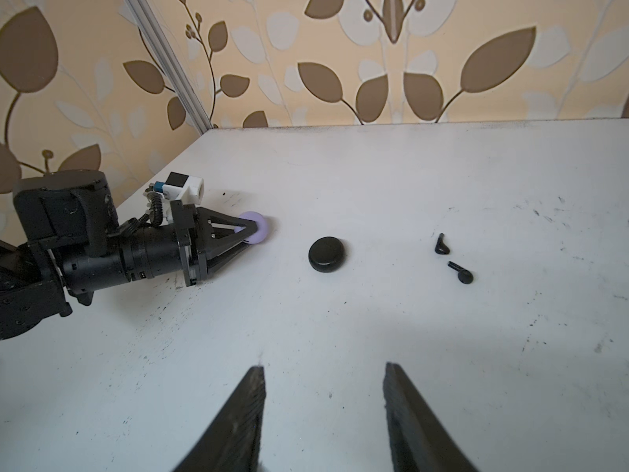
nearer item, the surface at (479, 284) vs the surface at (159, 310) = the surface at (479, 284)
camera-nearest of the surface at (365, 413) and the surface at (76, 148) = the surface at (365, 413)
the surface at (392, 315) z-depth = 28.3cm
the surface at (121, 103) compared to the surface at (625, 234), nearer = the surface at (625, 234)
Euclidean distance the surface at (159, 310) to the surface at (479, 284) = 40.8cm
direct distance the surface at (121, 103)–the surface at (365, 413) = 80.2cm
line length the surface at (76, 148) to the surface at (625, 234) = 93.2cm
